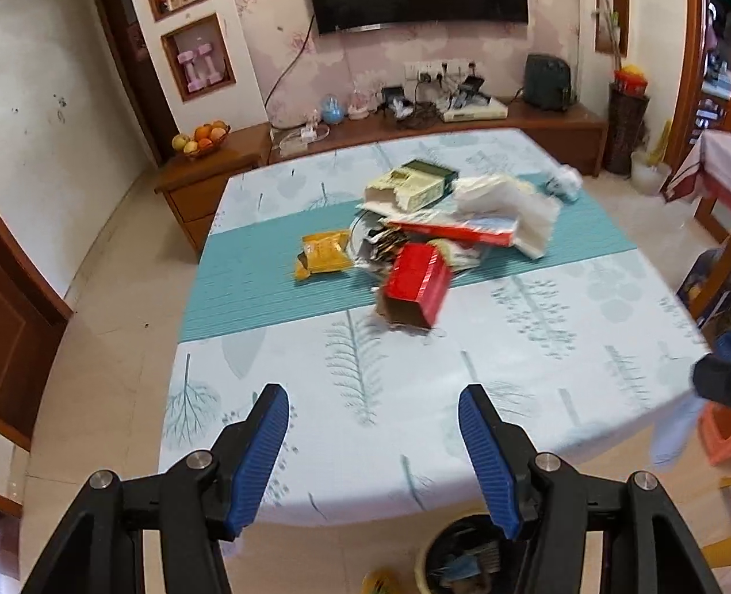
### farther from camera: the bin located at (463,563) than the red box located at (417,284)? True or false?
true

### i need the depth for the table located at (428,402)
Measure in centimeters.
32.3 centimetres

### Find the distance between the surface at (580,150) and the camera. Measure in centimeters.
154.2 centimetres

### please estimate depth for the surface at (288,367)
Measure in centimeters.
37.4 centimetres

